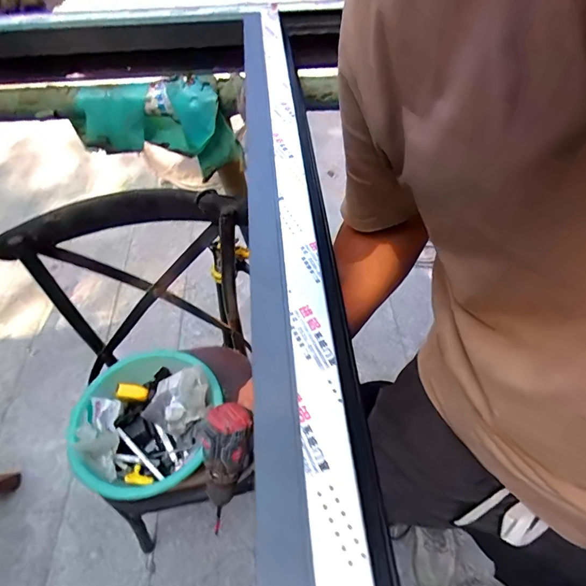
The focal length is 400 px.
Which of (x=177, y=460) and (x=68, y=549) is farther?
(x=68, y=549)

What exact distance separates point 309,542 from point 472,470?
43.6 centimetres

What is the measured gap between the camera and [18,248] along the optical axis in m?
0.823

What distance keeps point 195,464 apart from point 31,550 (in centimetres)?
86.0

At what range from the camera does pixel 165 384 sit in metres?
0.905

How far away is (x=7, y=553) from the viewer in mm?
1246

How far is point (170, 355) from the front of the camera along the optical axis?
1.031 m

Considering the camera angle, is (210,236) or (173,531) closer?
(210,236)

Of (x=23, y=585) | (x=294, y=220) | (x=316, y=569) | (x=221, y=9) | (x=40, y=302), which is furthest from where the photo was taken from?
(x=40, y=302)

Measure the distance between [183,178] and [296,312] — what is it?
2315mm

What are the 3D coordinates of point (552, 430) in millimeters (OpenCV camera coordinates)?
(179, 95, 279)

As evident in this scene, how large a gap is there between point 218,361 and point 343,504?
95.2 centimetres

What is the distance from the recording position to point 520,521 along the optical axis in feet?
1.635

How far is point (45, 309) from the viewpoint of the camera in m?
1.926

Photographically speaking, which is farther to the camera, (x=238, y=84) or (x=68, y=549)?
(x=68, y=549)

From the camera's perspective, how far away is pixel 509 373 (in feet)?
1.001

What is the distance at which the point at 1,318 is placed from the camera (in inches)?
77.09

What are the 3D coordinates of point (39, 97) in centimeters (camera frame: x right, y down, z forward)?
(-44.9, -34.7, 71.7)

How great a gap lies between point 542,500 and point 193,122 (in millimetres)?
662

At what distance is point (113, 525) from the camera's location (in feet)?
4.229

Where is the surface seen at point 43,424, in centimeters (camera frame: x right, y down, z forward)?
(-94.3, 49.9, 153.1)

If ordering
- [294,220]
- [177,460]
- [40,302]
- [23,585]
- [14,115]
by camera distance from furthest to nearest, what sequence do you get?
[40,302] > [23,585] > [177,460] > [14,115] > [294,220]

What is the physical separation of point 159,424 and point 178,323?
91.4 centimetres
